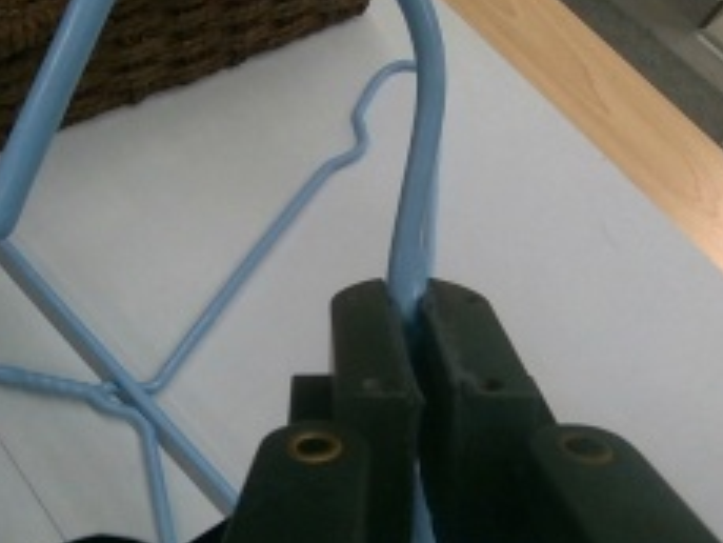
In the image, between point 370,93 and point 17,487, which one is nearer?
point 17,487

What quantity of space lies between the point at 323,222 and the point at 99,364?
108 mm

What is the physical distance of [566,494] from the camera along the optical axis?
2.58 inches

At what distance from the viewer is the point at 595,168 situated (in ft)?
1.137

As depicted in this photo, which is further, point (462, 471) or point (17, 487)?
point (17, 487)

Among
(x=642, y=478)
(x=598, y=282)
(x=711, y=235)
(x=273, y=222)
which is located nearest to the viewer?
(x=642, y=478)

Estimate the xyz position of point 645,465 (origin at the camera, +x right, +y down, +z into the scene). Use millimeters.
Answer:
(29, 20, 70)

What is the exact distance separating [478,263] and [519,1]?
21.2 cm

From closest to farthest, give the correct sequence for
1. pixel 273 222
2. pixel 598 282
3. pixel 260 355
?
pixel 260 355 → pixel 273 222 → pixel 598 282

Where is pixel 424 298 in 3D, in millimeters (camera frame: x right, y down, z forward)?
(10, 5, 112)

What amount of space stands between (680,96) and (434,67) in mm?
1519

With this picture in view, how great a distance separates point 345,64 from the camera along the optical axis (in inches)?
13.37

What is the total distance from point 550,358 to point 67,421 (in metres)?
0.189

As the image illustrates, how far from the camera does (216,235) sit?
276mm

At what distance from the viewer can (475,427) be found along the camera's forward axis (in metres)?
0.079

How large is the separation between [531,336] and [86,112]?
0.206 metres

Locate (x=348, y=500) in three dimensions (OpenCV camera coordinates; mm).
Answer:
(-1, 22, 63)

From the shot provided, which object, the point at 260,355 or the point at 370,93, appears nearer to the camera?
the point at 260,355

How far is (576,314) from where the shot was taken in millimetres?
301

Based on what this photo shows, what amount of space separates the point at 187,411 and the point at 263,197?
9.8 cm

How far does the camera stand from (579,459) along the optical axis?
71 mm

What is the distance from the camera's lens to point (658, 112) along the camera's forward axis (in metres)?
0.413

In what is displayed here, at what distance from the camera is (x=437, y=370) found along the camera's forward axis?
8.9cm
